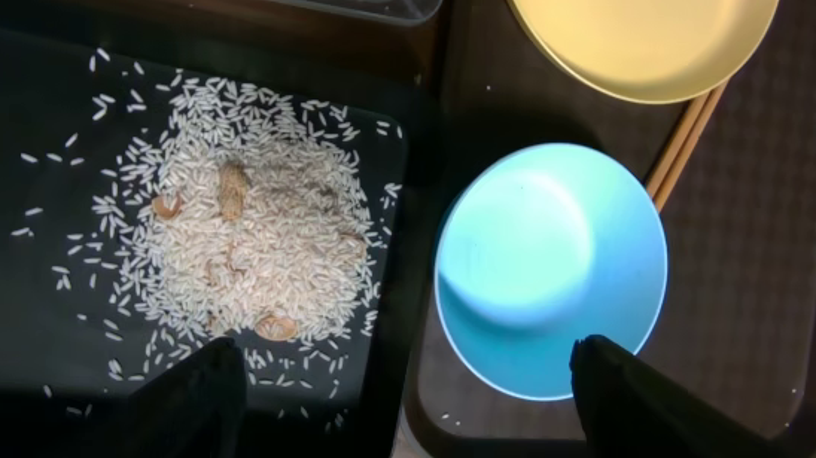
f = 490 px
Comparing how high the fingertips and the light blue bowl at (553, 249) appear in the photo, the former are lower.
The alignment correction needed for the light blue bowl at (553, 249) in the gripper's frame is 3.2 inches right and 2.9 inches down.
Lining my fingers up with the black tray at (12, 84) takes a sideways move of 6.7 inches left.
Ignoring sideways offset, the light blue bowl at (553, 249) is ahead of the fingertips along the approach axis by 6.1 inches.
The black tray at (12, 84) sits 8.2 inches from the camera.
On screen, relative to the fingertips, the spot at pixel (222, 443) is lower.
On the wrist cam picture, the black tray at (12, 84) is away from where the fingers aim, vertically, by 0.9 inches up.
